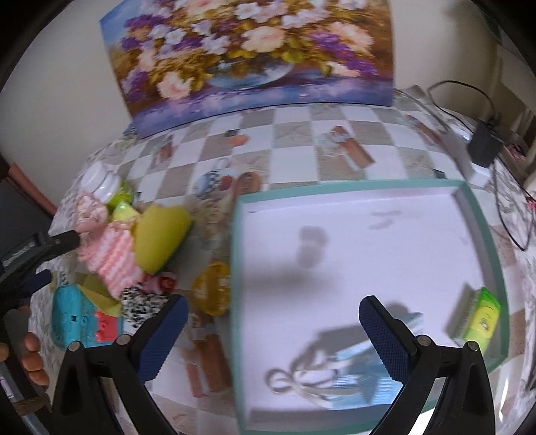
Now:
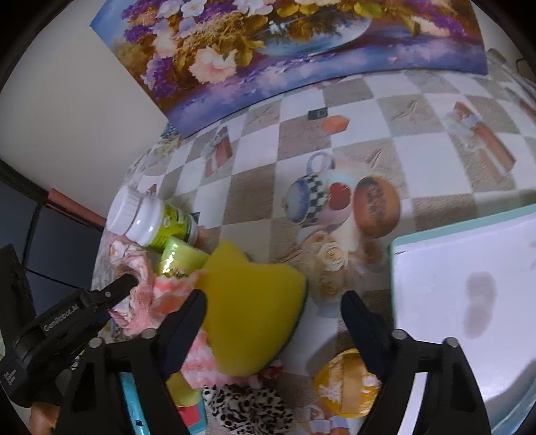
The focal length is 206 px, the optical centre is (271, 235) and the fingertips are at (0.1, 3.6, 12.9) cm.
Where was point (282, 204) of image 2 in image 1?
[193, 187]
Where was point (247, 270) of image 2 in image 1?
[157, 211]
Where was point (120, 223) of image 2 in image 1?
[92, 184]
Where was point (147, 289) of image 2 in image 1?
[101, 228]
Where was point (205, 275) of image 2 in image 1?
[137, 223]
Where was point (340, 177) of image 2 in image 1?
[230, 172]
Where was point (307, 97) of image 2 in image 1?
[231, 120]
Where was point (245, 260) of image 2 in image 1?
[158, 208]
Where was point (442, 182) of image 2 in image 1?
[295, 174]
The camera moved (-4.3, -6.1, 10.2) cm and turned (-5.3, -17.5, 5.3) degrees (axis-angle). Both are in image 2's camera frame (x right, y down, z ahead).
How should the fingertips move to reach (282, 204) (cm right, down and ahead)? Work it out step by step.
In image 1: (193, 187)
Lens distortion: too large to triangulate
Estimated depth ≈ 18.9 cm
Right of the camera = (x − centre x) × depth / focal length = (282 − 271) × 18.9 / 206 = 1.0 cm
Down from the camera = (y − centre y) × depth / focal length = (204 − 235) × 18.9 / 206 = -2.8 cm
From the fingertips = (right, down, depth) − fingertips = (1.0, -2.8, 18.9) − (0.1, 3.6, 12.9) = (0.9, -6.4, 6.0) cm
Between the fingers? no
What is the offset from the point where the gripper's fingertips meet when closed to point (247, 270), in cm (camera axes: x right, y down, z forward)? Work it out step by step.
In image 1: (157, 211)
Lens distortion: noticeable, but triangulation still works here
Corrected for the turn = (157, 211) rotated by (5.3, 17.5, -5.3) degrees = (226, 202)
Parallax in y = 202 − 270 = -68 px
Pixels from centre = 202 − 235 = -33 px
Depth = (focal length × move down − pixels from centre × move ahead) / parallax = (206 × (-6.1) − (-33) × 10.2) / (-68) = (-1256.6 − (-336.6)) / (-68) = -920 / (-68) = 13.5 cm
Right of the camera = (x − centre x) × depth / focal length = (247 − 271) × 13.5 / 206 = -1.6 cm
Down from the camera = (y − centre y) × depth / focal length = (270 − 235) × 13.5 / 206 = 2.3 cm
From the fingertips = (right, down, depth) − fingertips = (-1.6, 2.3, 13.5) − (0.1, 3.6, 12.9) = (-1.7, -1.3, 0.6) cm
Between the fingers? maybe
